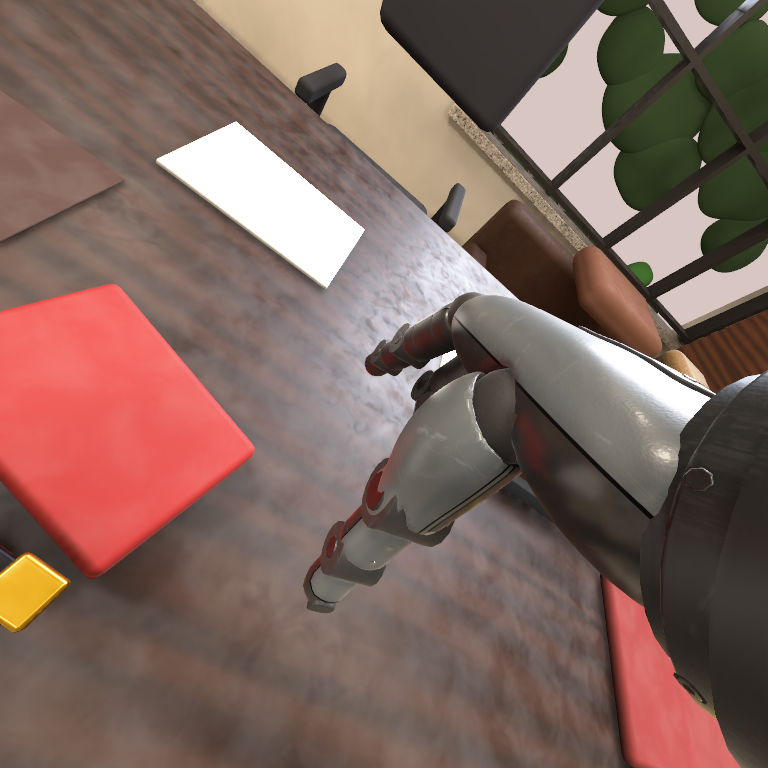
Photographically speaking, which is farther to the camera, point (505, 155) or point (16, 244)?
point (505, 155)

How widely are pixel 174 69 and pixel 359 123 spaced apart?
214.6 cm

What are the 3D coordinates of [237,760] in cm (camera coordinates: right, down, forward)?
(-11.3, 29.0, 27.2)

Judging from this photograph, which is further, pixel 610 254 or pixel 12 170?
pixel 610 254

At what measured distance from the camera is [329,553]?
126 mm

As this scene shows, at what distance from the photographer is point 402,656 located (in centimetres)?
37.6

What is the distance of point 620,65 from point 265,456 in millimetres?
3349

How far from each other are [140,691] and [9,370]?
25.0cm

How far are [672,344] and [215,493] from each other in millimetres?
3545

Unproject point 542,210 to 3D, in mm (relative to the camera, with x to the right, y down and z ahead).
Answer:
(1069, -1170, 2375)

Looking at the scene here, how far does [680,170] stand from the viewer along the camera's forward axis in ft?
8.581

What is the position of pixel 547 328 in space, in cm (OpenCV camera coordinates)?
(4.1, -1.4, 8.8)

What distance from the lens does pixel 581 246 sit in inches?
97.48

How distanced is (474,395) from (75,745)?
356 mm

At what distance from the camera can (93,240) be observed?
0.378m

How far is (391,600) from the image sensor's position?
39.6 cm

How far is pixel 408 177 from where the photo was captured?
248.9cm

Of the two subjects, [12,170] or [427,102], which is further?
[427,102]

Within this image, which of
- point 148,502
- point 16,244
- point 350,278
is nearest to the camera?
point 148,502

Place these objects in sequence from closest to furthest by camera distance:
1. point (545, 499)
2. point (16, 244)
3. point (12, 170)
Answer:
1. point (545, 499)
2. point (16, 244)
3. point (12, 170)

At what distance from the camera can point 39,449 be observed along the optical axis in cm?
23.8

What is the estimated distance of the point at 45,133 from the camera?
1.290 feet

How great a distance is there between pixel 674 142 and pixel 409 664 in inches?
141.51
